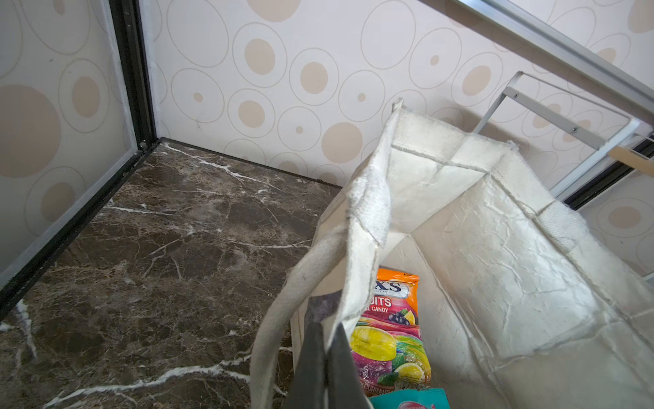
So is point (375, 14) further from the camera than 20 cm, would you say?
Yes
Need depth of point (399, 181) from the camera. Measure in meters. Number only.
0.235
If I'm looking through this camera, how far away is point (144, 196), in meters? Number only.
0.389
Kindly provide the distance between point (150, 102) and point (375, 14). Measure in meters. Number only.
0.474
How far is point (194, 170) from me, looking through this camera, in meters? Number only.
0.468
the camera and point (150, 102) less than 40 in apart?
Yes
